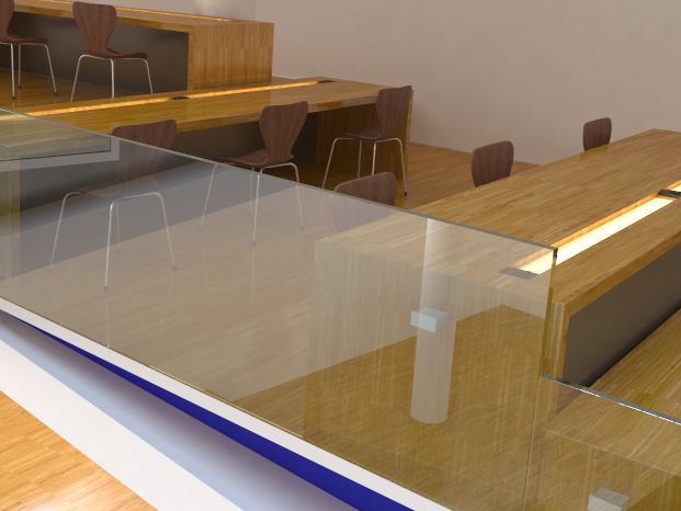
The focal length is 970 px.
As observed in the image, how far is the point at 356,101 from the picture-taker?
584 cm

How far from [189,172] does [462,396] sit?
113cm

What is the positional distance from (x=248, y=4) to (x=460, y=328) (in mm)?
4649

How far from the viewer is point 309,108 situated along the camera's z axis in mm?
5457

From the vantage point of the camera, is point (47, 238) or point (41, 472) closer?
point (47, 238)

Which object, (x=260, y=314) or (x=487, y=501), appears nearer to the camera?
(x=487, y=501)

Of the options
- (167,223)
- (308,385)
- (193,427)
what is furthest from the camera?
(193,427)

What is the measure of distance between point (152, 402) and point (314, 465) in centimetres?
71

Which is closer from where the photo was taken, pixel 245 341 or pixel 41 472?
pixel 245 341

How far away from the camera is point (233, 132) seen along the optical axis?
6073mm

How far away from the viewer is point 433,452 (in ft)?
8.70

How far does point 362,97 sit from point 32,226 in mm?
2710

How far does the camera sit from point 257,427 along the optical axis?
307 cm

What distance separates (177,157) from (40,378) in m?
1.20

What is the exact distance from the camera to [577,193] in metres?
3.68

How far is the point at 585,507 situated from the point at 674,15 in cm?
500

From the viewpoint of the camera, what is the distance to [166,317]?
326 cm

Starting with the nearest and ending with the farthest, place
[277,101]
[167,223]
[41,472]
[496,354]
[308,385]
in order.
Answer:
[496,354], [308,385], [167,223], [277,101], [41,472]

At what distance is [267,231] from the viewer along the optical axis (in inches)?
114

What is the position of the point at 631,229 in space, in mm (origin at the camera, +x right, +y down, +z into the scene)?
(947, -86, 3208)

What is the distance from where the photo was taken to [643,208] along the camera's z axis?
3600 millimetres

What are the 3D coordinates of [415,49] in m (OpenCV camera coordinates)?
(0.60, -1.65, 7.71)

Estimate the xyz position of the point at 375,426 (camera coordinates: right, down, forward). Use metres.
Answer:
(0.10, 0.48, 2.76)
